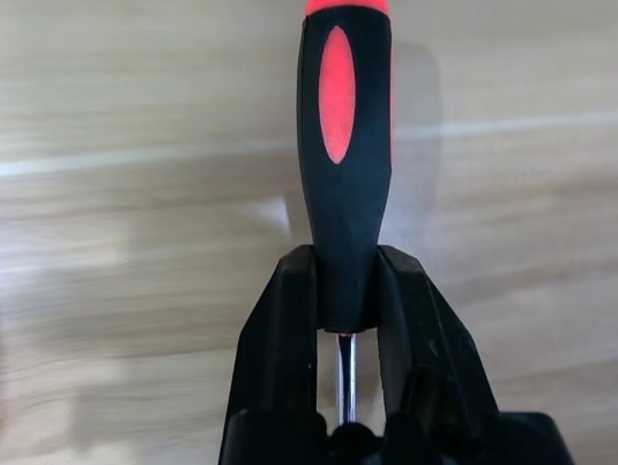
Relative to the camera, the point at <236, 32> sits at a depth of 14 centimeters.
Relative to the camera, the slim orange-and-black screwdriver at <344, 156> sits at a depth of 11 centimeters.
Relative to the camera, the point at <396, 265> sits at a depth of 11 centimeters.
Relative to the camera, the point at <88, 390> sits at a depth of 13 centimeters.
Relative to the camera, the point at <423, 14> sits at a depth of 15 centimeters.
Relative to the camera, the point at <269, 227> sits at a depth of 14 centimeters.
